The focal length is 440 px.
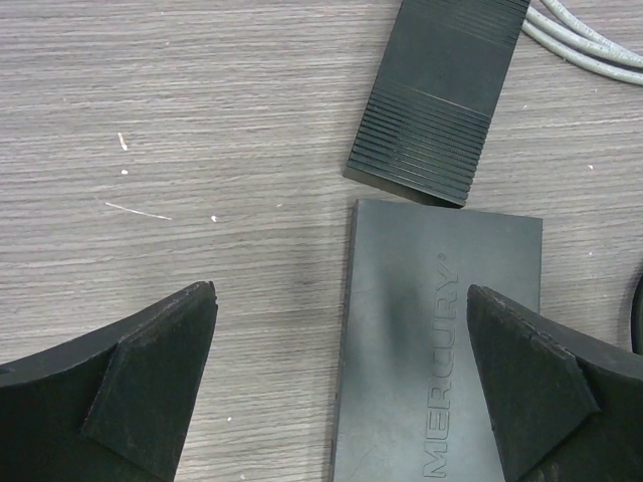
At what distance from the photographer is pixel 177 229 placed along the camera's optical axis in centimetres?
24.2

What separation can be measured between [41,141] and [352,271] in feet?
0.608

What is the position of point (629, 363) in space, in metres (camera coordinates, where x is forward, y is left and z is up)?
(0.078, -0.058, -0.023)

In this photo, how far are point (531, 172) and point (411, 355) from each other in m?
0.133

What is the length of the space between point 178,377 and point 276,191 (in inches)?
5.58

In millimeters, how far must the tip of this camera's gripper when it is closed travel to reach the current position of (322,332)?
92

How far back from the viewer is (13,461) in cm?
6.4

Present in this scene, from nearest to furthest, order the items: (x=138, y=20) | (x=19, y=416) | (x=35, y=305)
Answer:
1. (x=19, y=416)
2. (x=35, y=305)
3. (x=138, y=20)

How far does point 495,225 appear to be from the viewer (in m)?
0.221

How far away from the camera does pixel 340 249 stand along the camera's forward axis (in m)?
0.242

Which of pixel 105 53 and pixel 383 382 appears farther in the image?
pixel 105 53

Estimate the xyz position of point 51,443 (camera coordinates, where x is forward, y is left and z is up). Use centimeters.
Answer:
(7.0, 4.3, -3.2)

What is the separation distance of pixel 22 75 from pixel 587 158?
330mm

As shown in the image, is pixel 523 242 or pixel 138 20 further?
pixel 138 20

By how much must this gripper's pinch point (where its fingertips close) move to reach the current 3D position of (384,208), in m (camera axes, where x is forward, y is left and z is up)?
(0.071, -0.026, 0.035)

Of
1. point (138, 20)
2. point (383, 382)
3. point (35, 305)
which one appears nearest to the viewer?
point (383, 382)

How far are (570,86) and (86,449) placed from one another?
297 millimetres

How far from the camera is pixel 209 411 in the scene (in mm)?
229

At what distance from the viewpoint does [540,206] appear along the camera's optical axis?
248 mm

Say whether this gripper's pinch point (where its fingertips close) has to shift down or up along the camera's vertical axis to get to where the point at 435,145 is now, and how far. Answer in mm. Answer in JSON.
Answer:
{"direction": "up", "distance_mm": 69}

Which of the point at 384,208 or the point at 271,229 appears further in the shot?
the point at 271,229

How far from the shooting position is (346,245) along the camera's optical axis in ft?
0.796

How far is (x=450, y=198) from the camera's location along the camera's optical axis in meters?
0.220

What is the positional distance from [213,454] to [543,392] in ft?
0.617

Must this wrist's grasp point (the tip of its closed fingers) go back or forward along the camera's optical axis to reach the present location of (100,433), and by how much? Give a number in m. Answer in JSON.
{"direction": "back", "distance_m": 0.065}

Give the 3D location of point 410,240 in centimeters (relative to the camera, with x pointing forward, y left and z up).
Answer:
(21.9, -4.6, 0.0)

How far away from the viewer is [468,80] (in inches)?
8.88
